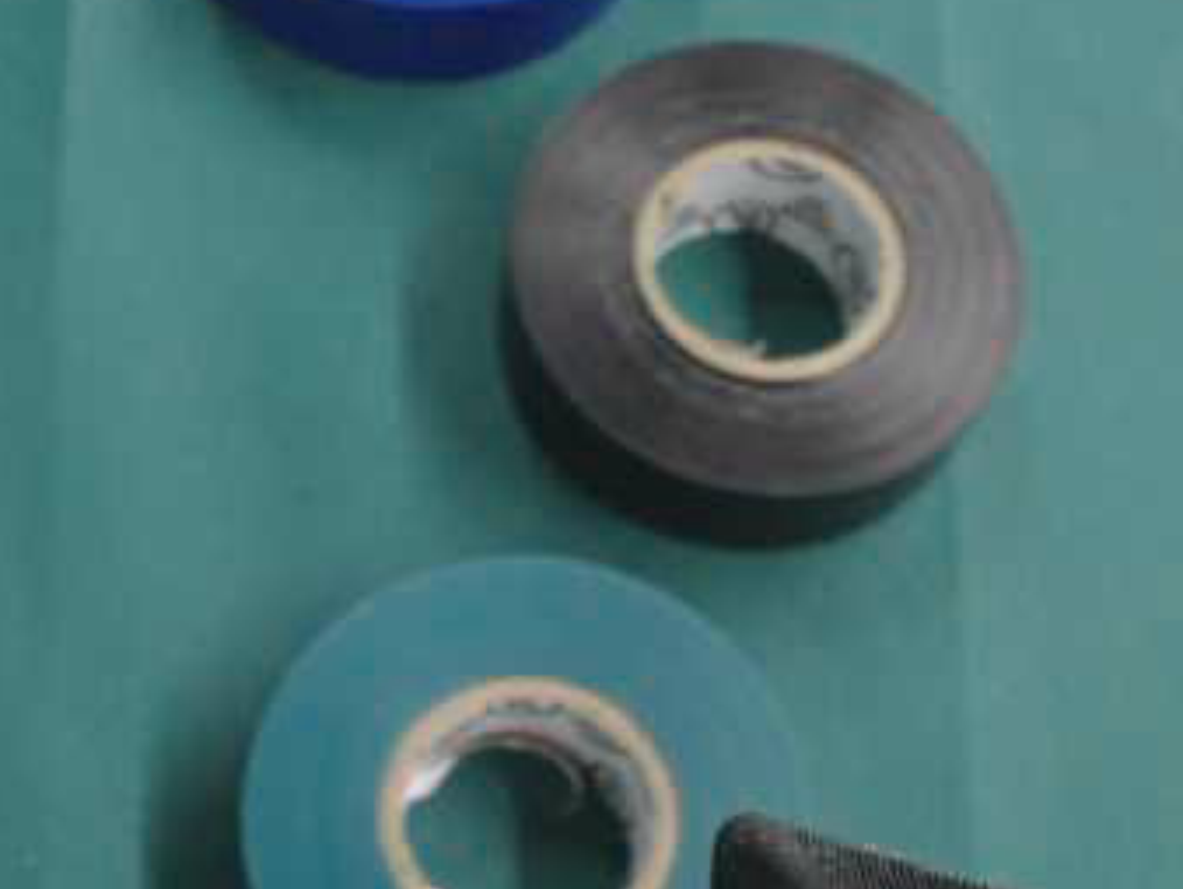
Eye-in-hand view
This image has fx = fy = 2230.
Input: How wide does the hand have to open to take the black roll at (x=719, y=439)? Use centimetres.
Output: 7.0 centimetres
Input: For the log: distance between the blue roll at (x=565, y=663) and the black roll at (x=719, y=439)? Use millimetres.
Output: 38 millimetres
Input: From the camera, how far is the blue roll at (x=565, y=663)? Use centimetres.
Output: 28.5 centimetres
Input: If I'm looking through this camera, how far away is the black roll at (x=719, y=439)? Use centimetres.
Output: 29.5 centimetres
